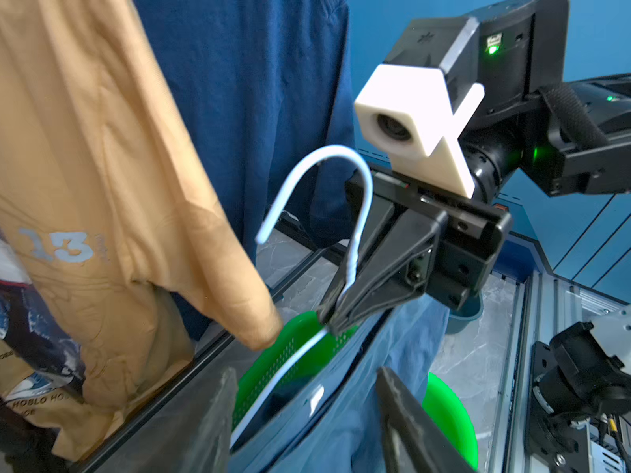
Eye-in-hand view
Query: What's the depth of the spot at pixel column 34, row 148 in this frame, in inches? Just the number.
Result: 6.3
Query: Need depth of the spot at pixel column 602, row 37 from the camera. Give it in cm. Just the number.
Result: 44.3
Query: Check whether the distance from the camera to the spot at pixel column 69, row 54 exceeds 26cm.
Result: no
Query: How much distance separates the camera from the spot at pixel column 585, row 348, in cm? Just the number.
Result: 36.4
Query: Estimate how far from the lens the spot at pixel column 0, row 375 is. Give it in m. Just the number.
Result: 0.354
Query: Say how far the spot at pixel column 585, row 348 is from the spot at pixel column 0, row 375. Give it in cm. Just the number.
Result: 79.2
